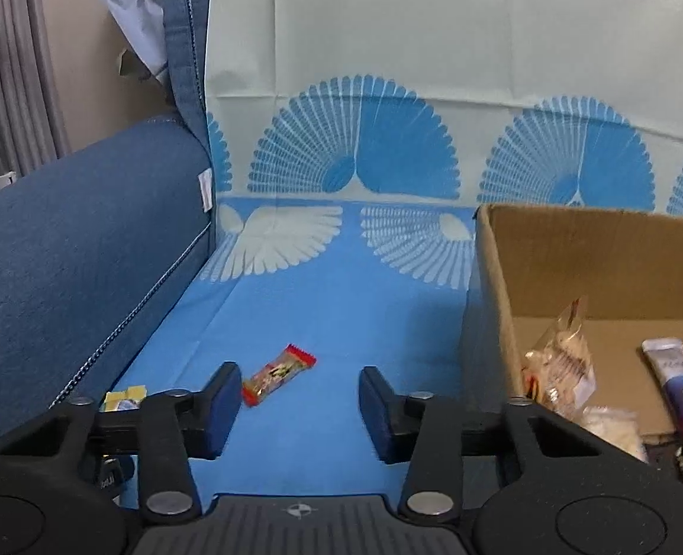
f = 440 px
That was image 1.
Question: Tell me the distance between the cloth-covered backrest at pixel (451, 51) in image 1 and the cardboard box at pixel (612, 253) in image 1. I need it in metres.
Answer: 0.331 m

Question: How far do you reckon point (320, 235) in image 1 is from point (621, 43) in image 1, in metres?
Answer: 0.503 m

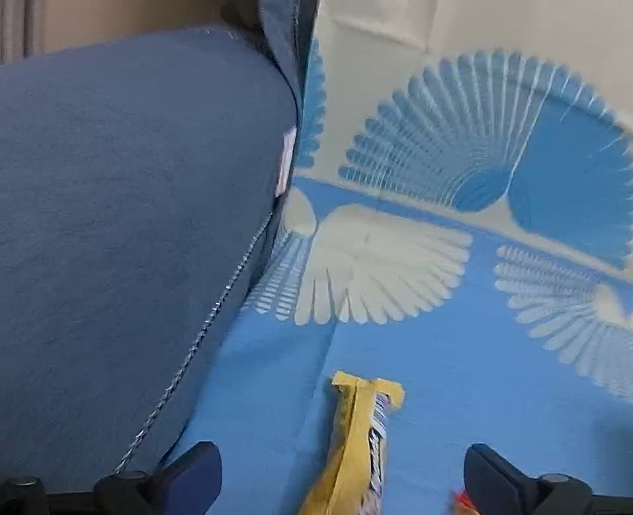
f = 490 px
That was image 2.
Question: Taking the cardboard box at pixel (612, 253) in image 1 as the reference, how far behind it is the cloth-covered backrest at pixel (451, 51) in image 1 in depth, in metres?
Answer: 0.180 m

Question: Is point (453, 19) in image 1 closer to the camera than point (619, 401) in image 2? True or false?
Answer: False

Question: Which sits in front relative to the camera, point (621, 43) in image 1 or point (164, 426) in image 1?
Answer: Point (164, 426) in image 1

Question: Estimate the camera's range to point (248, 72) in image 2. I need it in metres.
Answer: 0.335 m

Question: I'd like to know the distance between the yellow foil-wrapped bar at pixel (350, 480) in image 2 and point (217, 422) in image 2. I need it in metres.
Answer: 0.079 m

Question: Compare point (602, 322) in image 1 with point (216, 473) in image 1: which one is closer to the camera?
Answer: Point (216, 473) in image 1

